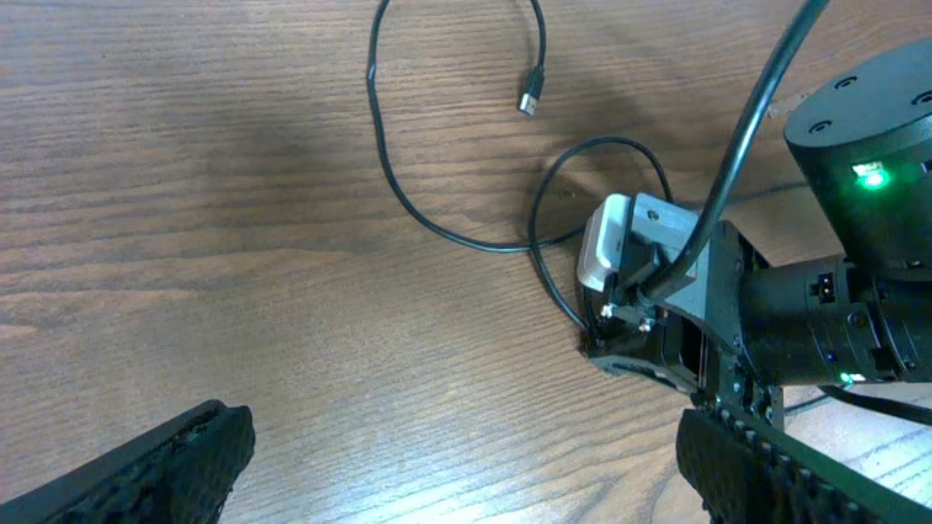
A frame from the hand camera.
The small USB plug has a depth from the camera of 35.2 cm.
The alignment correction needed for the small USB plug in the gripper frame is 4.9 cm right and 3.9 cm up.
